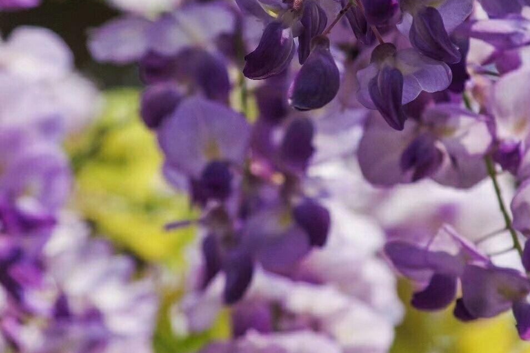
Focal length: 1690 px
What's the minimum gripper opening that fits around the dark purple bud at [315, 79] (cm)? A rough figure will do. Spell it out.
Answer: One centimetre
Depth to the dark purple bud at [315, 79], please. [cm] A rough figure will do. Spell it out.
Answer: Thirty-three centimetres
